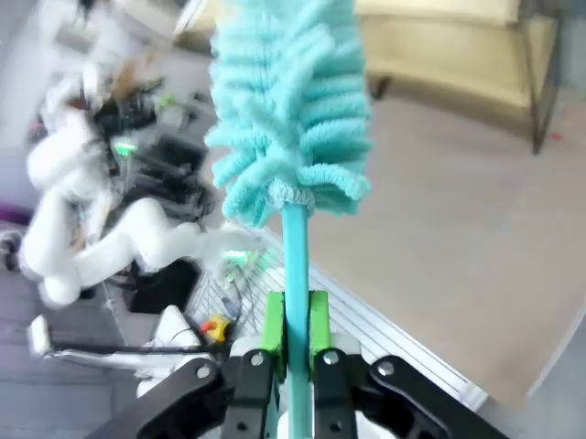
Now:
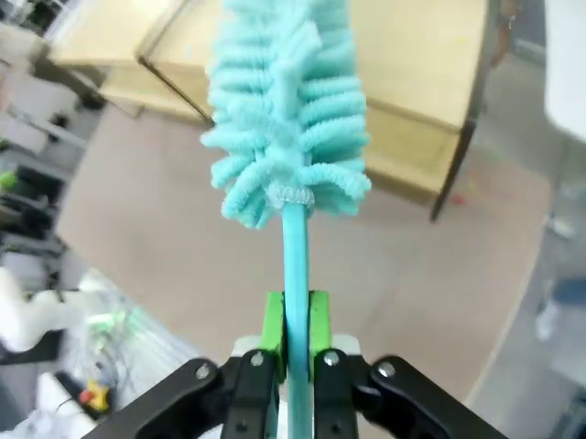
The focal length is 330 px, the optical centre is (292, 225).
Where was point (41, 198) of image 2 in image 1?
[184, 165]
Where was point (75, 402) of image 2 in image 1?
[192, 332]
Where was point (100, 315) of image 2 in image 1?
[235, 252]
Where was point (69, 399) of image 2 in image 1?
[186, 329]
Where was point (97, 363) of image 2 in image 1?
[223, 298]
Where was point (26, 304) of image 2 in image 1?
[167, 228]
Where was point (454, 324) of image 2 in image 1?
[555, 252]
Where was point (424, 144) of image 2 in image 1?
[515, 72]
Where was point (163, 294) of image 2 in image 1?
hidden
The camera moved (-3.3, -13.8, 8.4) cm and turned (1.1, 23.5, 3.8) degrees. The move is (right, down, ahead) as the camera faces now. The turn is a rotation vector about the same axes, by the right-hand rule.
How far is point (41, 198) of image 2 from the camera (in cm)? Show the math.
Match in image 1: (184, 165)
Lens distortion: too large to triangulate
Depth ≈ 185.9 cm
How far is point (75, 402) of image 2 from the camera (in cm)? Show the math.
Match in image 1: (192, 332)
Lens distortion: too large to triangulate
Depth ≈ 80.7 cm
